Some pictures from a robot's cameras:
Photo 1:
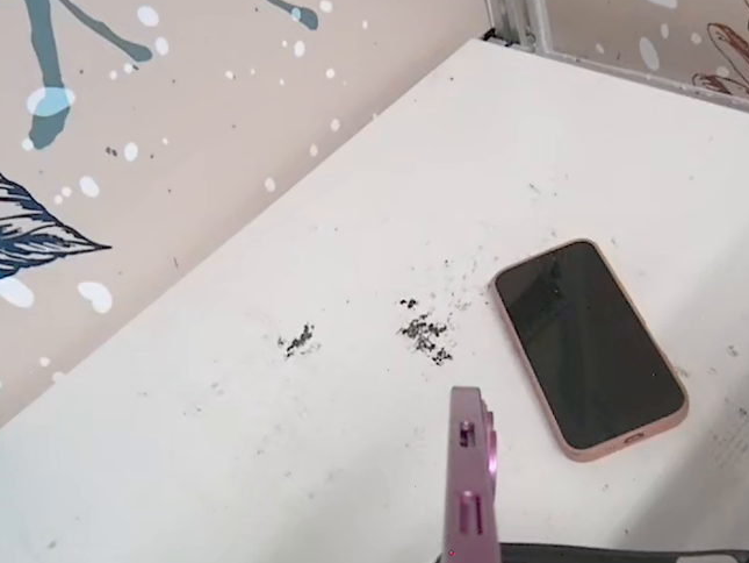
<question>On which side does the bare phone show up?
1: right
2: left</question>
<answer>1: right</answer>
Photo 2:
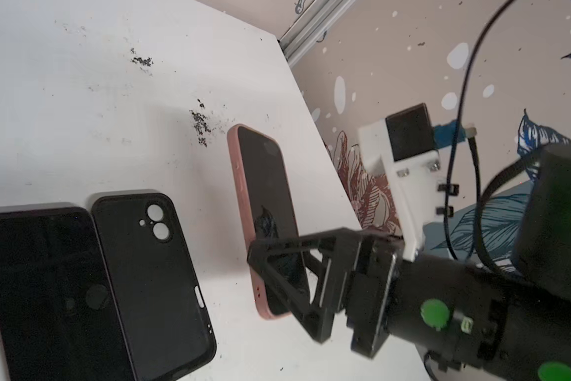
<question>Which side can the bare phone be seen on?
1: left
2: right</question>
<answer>1: left</answer>
